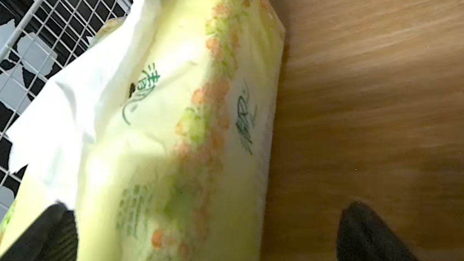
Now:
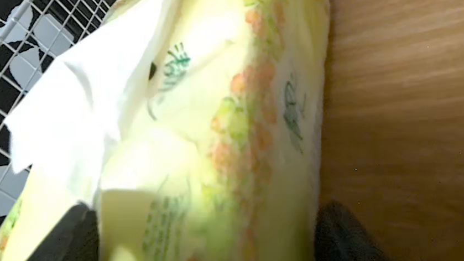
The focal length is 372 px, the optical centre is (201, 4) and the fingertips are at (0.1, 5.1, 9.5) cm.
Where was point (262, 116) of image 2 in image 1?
[217, 123]
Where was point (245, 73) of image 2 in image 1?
[204, 88]
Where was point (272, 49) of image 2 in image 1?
[227, 69]
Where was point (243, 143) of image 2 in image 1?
[199, 143]
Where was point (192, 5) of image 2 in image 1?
[164, 32]
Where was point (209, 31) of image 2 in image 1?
[177, 54]
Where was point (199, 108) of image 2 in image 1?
[166, 116]
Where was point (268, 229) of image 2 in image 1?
[218, 208]
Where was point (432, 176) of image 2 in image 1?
[357, 171]
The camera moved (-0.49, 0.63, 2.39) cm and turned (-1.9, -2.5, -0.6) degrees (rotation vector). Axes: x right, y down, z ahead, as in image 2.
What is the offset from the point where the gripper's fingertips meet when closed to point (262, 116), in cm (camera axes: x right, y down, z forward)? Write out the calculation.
In image 1: (217, 123)
Lens distortion: small
With the camera's turn undone = (217, 123) rotated by (1.9, 2.5, 0.6) degrees = (232, 110)
Disparity in x = 232 - 262 = -30 px
Pixels from centre = 232 - 201 = 31 px
Depth = (focal length · move right - pixels from centre · move ahead) / disparity = (372 · (-0.49) - 31 · 2.39) / (-30) = (-182.28 - 74.09) / (-30) = -256.37 / (-30) = 8.5 cm
Right of the camera ≈ 1.4 cm
Down from the camera ≈ 2.4 cm
From the fingertips = (right, down, depth) - fingertips = (1.4, 2.4, 8.5) - (0.1, 5.1, 9.5) = (1.3, -2.7, -1.0) cm
Between the fingers? no
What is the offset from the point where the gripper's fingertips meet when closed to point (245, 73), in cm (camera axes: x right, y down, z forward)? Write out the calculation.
In image 1: (204, 88)
Lens distortion: small
With the camera's turn undone = (204, 88) rotated by (1.9, 2.5, 0.6) degrees = (219, 75)
Disparity in x = 219 - 245 = -26 px
Pixels from centre = 219 - 201 = 18 px
Depth = (focal length · move right - pixels from centre · move ahead) / disparity = (372 · (-0.49) - 18 · 2.39) / (-26) = (-182.28 - 43.02) / (-26) = -225.3 / (-26) = 8.7 cm
Right of the camera = (x - centre x) · depth / focal length = (245 - 201) · 8.7 / 372 = 1.0 cm
Down from the camera = (y - centre y) · depth / focal length = (73 - 4) · 8.7 / 372 = 1.6 cm
From the fingertips = (right, down, depth) - fingertips = (1.0, 1.6, 8.7) - (0.1, 5.1, 9.5) = (0.9, -3.5, -0.8) cm
Between the fingers? no
